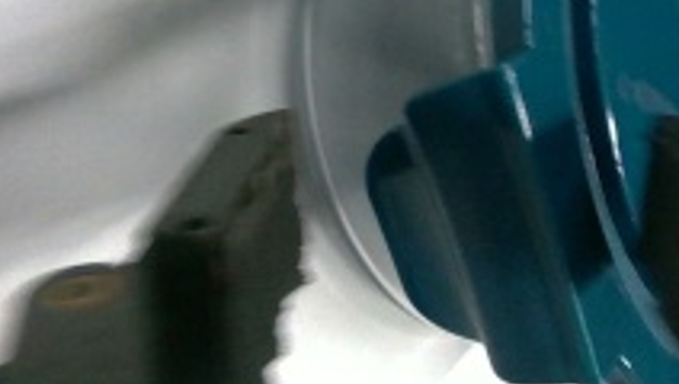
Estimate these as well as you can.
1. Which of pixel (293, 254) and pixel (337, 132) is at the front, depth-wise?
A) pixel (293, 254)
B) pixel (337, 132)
A
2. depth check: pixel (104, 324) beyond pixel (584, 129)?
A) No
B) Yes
A
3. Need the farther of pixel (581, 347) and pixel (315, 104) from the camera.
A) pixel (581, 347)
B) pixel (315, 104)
B
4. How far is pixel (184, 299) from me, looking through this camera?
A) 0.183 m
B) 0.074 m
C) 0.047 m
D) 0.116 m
B
